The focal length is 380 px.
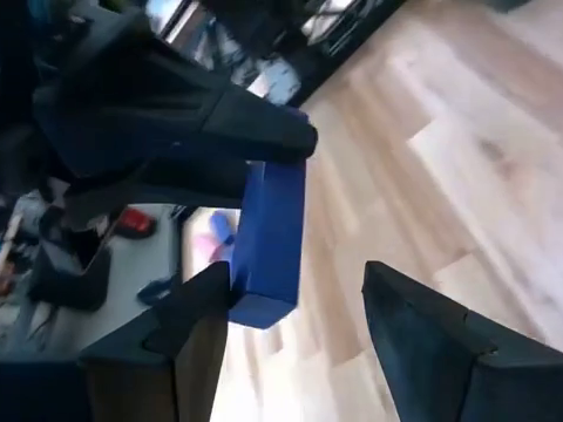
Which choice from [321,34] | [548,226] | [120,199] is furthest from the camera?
[321,34]

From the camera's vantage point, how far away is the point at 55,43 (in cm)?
10.8

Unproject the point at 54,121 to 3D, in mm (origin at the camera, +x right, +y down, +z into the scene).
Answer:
(-64, -25, 104)

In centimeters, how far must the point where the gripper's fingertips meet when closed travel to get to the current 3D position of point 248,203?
3.0

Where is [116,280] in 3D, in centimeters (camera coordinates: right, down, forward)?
(-150.8, 63.8, 340.2)

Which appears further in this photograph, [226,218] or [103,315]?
[103,315]

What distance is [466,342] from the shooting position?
0.208ft

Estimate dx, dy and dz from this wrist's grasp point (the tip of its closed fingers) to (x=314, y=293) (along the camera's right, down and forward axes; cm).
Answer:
(3.0, 7.0, 30.4)

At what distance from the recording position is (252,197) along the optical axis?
0.116 m

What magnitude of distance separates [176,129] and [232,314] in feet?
0.183

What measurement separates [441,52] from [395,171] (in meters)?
0.147

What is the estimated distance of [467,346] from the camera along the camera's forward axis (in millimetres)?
62

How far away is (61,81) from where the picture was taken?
103mm

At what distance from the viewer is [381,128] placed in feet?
1.457

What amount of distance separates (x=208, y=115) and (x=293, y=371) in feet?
1.116

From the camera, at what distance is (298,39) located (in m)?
0.533

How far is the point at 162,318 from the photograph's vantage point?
6.8 cm

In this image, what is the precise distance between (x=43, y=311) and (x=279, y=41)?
142.46 inches

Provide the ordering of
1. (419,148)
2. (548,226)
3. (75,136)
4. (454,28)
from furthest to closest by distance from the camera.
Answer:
1. (454,28)
2. (419,148)
3. (548,226)
4. (75,136)

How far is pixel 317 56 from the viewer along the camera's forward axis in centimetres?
55.4

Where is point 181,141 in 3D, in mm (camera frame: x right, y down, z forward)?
(-30, -21, 114)

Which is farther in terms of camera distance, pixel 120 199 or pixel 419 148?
pixel 419 148

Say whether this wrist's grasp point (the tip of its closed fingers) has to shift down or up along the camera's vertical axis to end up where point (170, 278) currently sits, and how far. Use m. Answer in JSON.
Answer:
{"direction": "down", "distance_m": 0.091}

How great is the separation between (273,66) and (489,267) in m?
0.501

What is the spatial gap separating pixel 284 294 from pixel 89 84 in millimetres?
82

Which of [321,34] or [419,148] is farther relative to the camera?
[321,34]

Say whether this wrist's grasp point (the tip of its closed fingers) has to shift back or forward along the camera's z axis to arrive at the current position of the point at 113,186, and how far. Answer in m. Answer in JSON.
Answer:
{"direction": "forward", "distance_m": 0.026}
